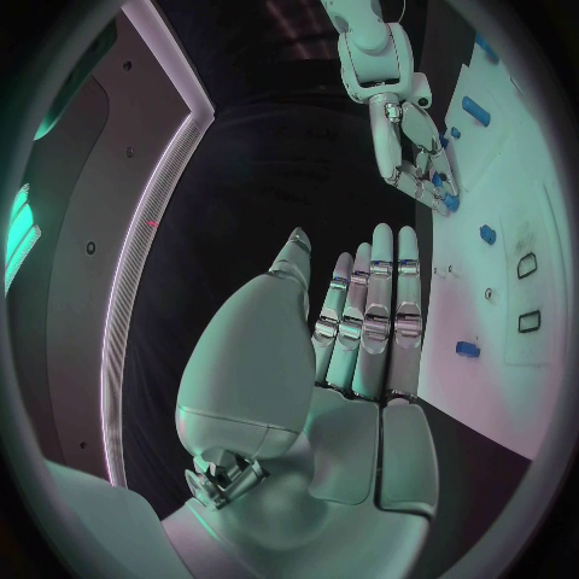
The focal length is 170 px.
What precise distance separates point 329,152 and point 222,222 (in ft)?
2.043

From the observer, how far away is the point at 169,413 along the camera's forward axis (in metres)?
0.666

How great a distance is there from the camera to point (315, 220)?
0.660m

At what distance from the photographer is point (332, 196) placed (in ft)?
2.171

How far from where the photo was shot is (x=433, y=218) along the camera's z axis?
23.0 cm

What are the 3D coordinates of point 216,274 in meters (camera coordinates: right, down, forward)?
(-0.360, -0.063, 0.732)

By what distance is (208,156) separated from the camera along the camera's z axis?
37.23 inches

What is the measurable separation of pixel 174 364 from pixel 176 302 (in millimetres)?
274

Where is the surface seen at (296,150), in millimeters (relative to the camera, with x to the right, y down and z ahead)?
(22, -604, 756)

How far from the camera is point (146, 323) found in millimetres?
809

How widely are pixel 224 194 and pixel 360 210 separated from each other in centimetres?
70.7

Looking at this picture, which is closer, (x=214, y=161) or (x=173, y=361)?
(x=173, y=361)

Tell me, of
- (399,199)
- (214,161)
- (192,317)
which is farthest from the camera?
(214,161)

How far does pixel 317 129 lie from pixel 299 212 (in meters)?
0.482

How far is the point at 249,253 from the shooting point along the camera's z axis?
0.706 metres

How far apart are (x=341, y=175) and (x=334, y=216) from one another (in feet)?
0.622

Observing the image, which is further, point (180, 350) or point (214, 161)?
point (214, 161)

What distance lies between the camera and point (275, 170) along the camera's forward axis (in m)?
0.760

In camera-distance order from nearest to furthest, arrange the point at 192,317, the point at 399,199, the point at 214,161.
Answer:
the point at 399,199
the point at 192,317
the point at 214,161

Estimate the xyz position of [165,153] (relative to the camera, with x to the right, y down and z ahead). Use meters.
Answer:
(-0.952, -0.828, 0.847)

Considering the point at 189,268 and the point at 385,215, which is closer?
the point at 385,215

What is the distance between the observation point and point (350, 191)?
2.120ft

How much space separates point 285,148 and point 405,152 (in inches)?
25.35
